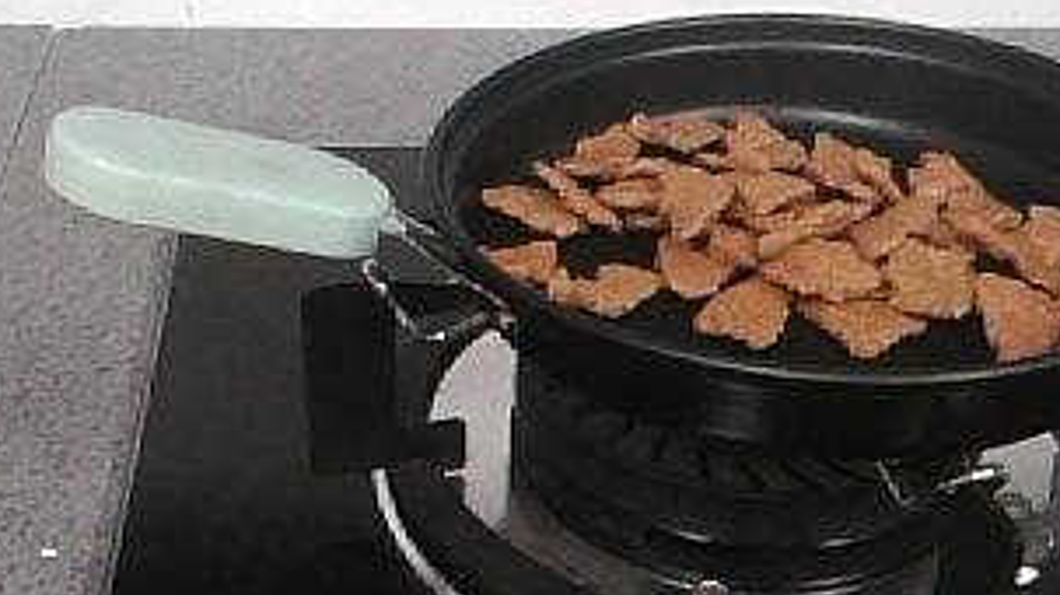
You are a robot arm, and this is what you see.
If you measured the pale-green handle with a tape, what would you get along its longest side, in cm? Roughly is fine.

~6 cm.

Find the depth of the pale-green handle. [cm] Roughly is fine.

~30 cm.

